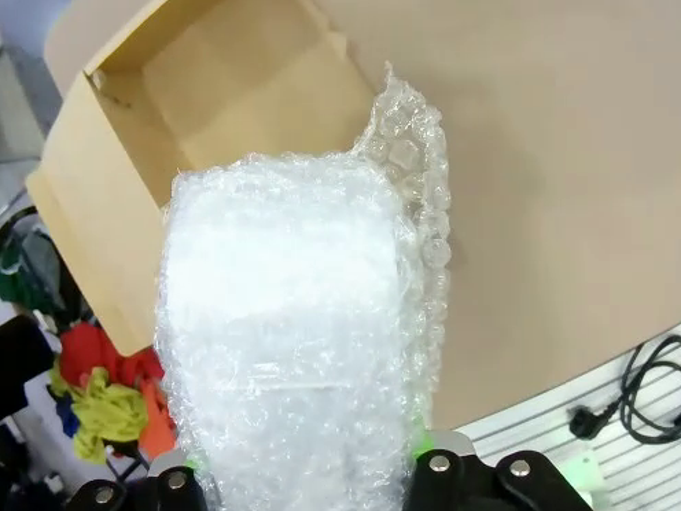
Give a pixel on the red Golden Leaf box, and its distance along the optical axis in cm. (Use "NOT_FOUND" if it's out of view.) NOT_FOUND
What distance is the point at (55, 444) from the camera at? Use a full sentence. From the lens, the point at (55, 444) is about 189.9 centimetres away.
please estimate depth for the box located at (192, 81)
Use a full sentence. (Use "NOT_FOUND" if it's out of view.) From the lens, the box located at (192, 81) is about 44.5 centimetres away.
